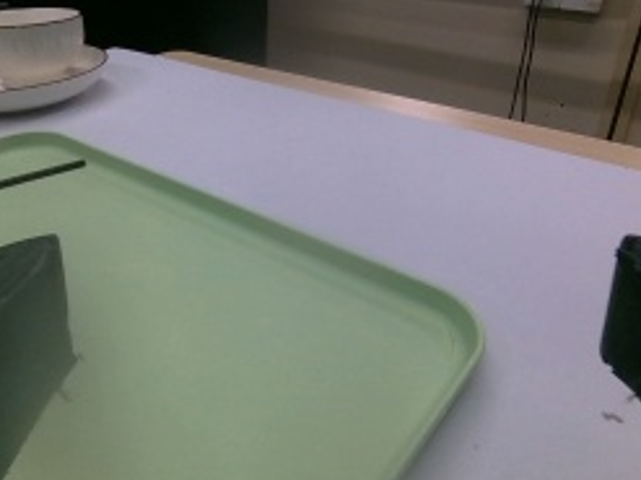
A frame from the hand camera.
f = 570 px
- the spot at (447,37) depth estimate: 155.1 centimeters.
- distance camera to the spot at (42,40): 49.0 centimeters.
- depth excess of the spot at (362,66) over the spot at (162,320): 147.8 centimeters.
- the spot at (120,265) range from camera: 29.3 centimeters.
